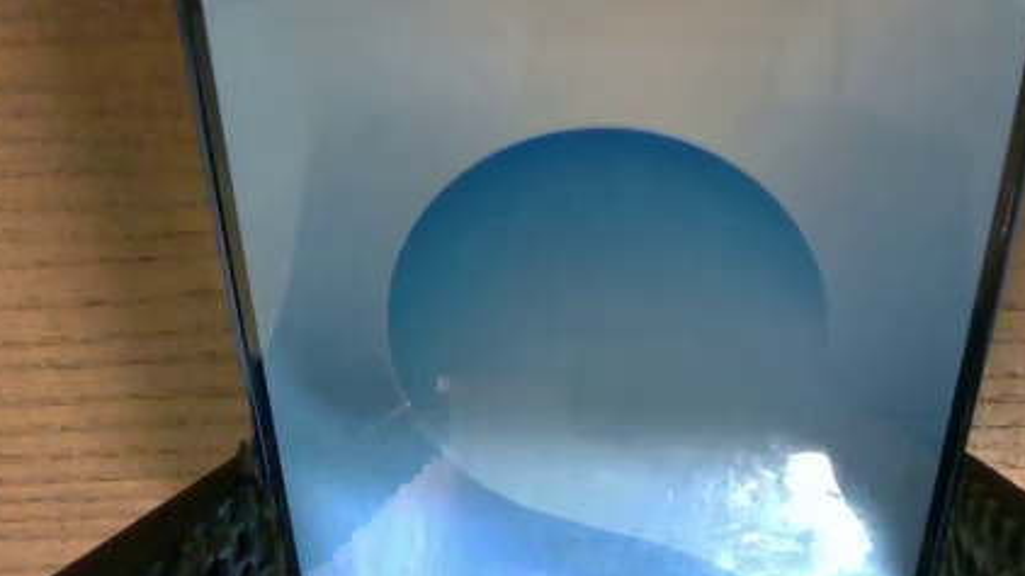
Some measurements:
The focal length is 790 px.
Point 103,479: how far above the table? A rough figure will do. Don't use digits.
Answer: zero millimetres
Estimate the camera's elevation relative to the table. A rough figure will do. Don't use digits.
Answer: seventy-seven millimetres
